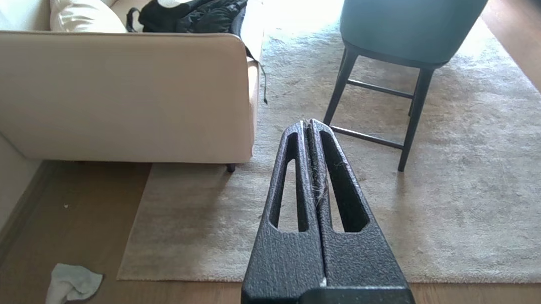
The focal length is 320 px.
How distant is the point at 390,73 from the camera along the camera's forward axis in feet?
5.846

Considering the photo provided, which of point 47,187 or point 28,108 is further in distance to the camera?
point 47,187

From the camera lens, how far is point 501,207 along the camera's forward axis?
1.261 metres

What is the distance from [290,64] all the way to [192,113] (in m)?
0.958

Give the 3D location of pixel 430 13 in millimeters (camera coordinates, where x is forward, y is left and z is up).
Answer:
(859, -443, 384)

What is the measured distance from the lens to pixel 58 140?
112.6 centimetres

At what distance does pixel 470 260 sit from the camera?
3.722 ft

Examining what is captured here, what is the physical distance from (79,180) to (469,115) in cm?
183.2

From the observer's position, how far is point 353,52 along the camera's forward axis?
1069mm

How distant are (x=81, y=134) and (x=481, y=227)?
59.04 inches

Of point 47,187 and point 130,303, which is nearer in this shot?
point 130,303

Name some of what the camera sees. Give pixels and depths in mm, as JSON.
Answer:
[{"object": "cloth", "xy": [72, 285], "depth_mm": 1045}]

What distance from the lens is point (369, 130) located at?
1509mm

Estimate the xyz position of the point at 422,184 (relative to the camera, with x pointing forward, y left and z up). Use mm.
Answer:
(1321, -637, -134)

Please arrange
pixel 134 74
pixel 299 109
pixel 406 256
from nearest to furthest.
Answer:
pixel 134 74 → pixel 406 256 → pixel 299 109

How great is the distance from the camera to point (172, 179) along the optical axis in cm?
133.4

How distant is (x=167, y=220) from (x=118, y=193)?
0.832ft

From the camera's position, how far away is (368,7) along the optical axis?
2.981 feet
